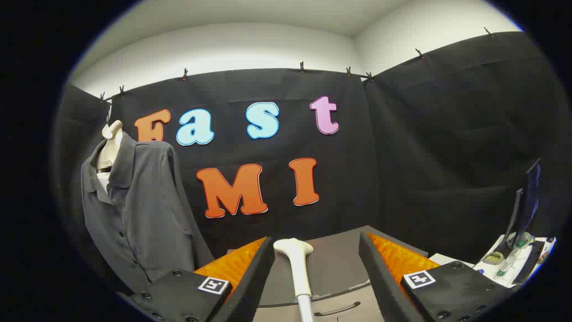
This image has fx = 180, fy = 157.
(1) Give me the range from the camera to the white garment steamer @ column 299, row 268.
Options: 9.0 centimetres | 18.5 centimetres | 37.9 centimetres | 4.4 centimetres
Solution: 37.9 centimetres
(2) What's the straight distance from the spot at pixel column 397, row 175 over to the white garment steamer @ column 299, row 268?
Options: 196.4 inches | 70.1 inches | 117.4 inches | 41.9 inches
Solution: 41.9 inches
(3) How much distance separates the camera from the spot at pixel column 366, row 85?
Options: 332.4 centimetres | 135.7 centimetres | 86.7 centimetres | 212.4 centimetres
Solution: 135.7 centimetres
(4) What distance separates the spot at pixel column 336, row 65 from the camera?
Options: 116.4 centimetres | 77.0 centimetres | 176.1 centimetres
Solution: 176.1 centimetres
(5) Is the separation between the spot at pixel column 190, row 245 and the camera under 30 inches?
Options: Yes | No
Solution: Yes
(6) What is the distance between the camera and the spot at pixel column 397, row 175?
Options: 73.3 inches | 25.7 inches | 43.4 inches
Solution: 43.4 inches
